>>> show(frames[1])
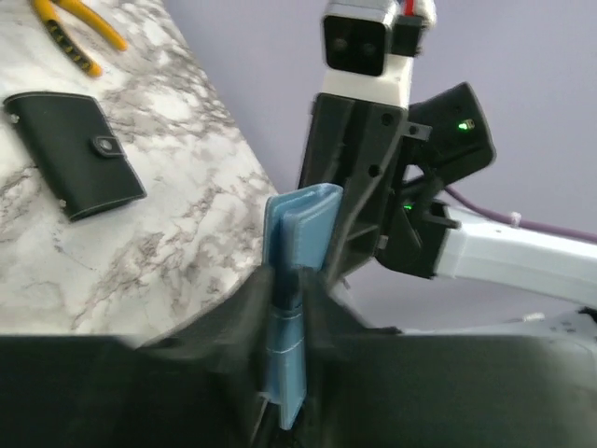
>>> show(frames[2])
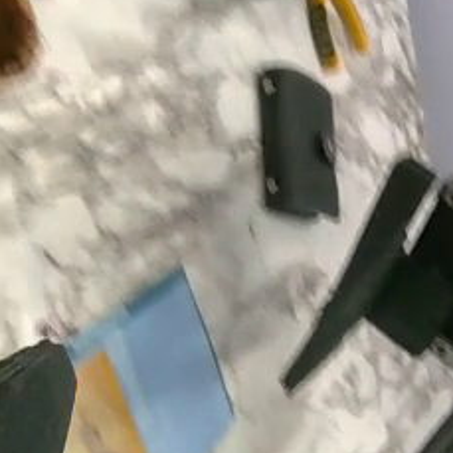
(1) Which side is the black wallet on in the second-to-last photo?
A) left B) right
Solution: A
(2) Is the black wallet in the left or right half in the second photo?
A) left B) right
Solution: B
